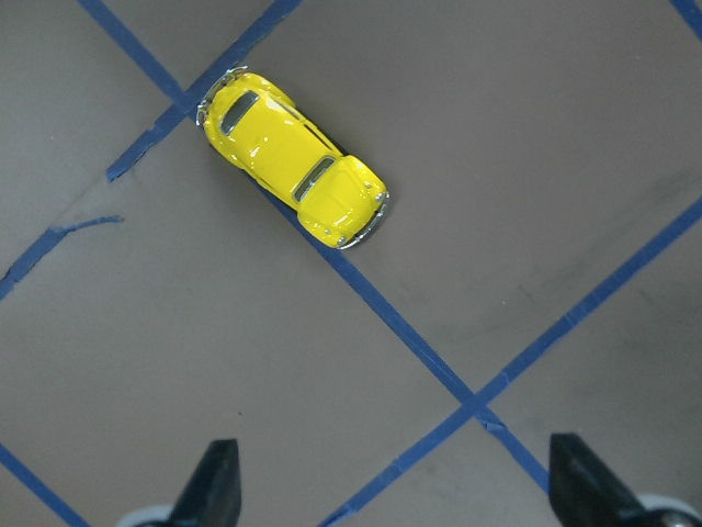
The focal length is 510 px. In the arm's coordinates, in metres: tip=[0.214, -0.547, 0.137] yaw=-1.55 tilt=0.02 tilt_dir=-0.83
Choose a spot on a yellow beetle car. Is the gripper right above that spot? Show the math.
Yellow beetle car: pixel (252, 123)
Spot straight below the gripper: (369, 335)
Offset right in the image ≈ -0.058 m
Offset up in the image ≈ 0.119 m
Image right, in the arm's axes = (cos(yaw), sin(yaw)) = (cos(-1.55), sin(-1.55)) = (0.021, -1.000)
Image up, in the arm's axes = (-sin(yaw), cos(yaw)) = (1.000, 0.021)
Move = offset right · image right + offset up · image up = -0.058 · (0.021, -1.000) + 0.119 · (1.000, 0.021) = (0.118, 0.060) m
Target = tip + move = (0.214, -0.547) + (0.118, 0.060) = (0.332, -0.487) m
Length of the move = √(0.118² + 0.060²) = 0.132 m
Lined up (within 0.02 m)? 0.132 ≥ 0.02, so no
